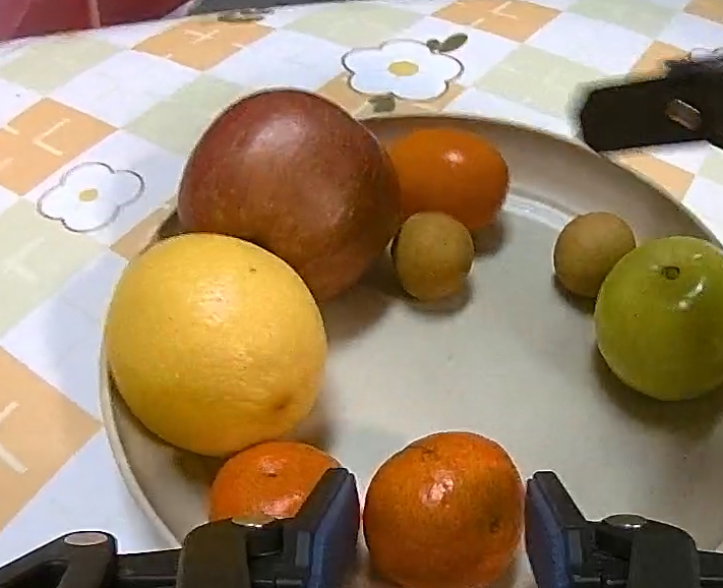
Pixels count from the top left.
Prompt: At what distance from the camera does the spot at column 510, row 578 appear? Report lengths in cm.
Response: 18 centimetres from the camera.

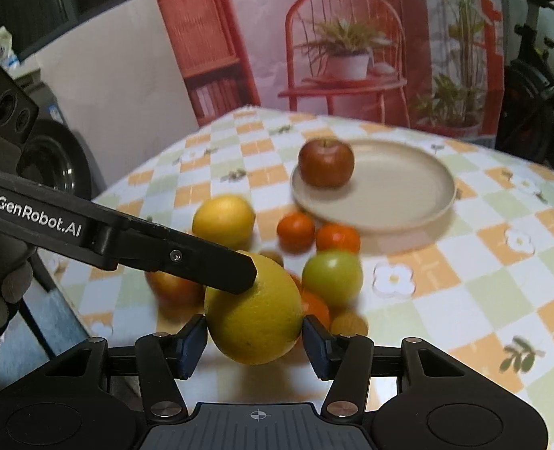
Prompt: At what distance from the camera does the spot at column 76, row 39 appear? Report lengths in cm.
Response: 87 centimetres from the camera.

